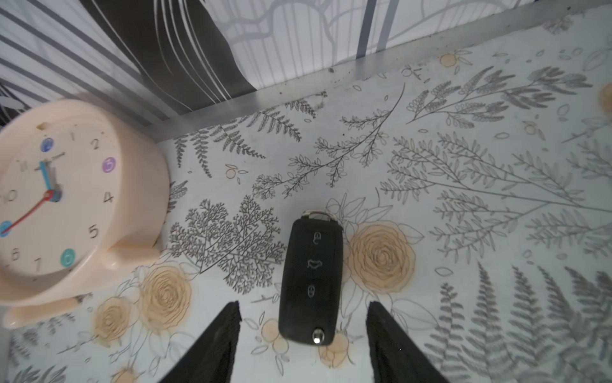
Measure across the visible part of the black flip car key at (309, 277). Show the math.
Real span: about 3.4 cm
Opposite edges: (282, 275), (341, 281)
Span in the image = sqrt((341 - 282)^2 + (281 - 275)^2) = 59 px
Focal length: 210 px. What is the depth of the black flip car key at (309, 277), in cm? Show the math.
Distance = focal length * real span / span in the image = 210 * 3.4 / 59 = 12.1 cm
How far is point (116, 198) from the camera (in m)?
0.125
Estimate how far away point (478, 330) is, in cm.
11.8
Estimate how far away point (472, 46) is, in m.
0.155
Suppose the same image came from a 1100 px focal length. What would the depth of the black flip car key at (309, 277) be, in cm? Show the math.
Distance = focal length * real span / span in the image = 1100 * 3.4 / 59 = 63.4 cm
